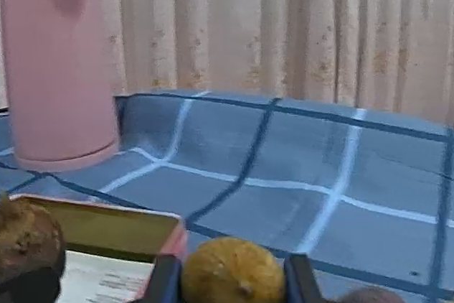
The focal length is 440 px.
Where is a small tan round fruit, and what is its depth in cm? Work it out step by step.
Position in the image: (232, 280)
Opposite edges: (181, 285), (284, 285)
Size in the image = 284 - 181 = 103 px
Actual size ≈ 2.6 cm
Distance = focal length × actual size / size in the image = 440 × 2.6 / 103 = 11.1 cm
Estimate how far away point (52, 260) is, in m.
0.140
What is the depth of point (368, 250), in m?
0.327
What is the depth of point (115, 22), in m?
1.088
